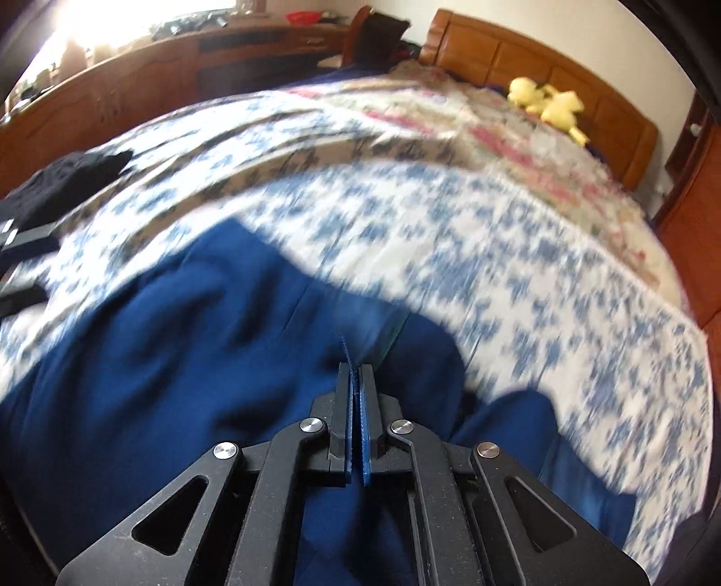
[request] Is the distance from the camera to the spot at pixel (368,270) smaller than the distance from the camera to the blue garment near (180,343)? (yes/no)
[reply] no
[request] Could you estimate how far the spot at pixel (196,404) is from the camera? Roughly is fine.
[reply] ~13 cm
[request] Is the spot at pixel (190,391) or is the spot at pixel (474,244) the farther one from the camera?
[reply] the spot at pixel (474,244)
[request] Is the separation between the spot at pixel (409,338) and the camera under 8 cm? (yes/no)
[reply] no
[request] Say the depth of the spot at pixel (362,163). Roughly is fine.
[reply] ~37 cm
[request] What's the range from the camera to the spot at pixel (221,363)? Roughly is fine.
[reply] ~15 cm
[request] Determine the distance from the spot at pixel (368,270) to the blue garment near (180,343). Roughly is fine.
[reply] ~16 cm
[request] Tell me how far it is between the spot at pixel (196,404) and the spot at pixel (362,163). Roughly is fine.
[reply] ~36 cm
